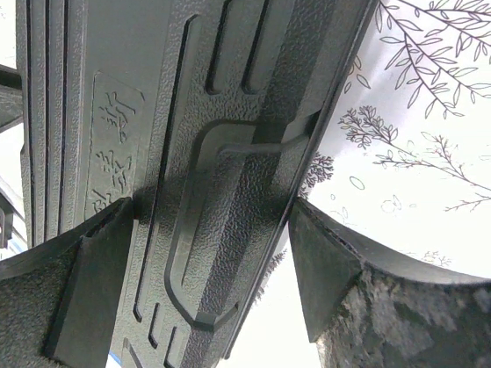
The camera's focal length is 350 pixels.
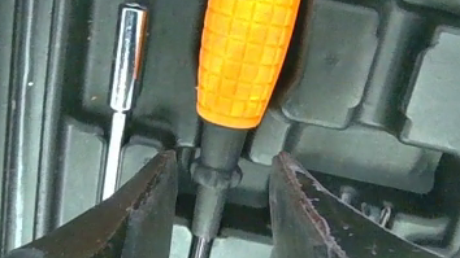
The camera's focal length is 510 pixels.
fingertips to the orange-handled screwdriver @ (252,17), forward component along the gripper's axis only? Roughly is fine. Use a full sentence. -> The forward offset of the orange-handled screwdriver @ (252,17) from the gripper's fingertips along the approach axis is 3cm.
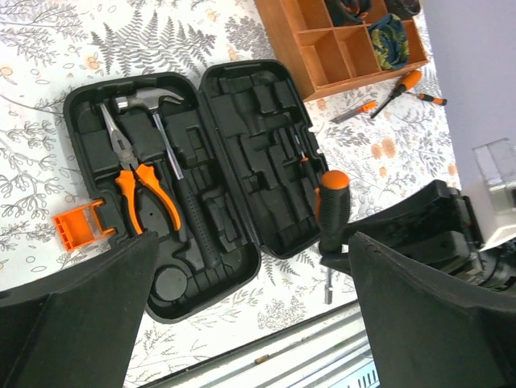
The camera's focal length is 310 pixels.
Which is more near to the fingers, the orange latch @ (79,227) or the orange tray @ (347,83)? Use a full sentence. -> Of the orange latch @ (79,227) and the orange tray @ (347,83), the fingers are closer to the orange latch.
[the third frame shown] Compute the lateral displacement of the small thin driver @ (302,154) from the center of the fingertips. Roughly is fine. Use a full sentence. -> Lining my fingers up with the small thin driver @ (302,154) takes a sideways move of 6cm right.
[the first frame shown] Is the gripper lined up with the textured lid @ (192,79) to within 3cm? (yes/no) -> no
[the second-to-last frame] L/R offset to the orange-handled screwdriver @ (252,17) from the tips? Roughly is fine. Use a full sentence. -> The lateral offset of the orange-handled screwdriver @ (252,17) from the gripper fingertips is 1cm right.
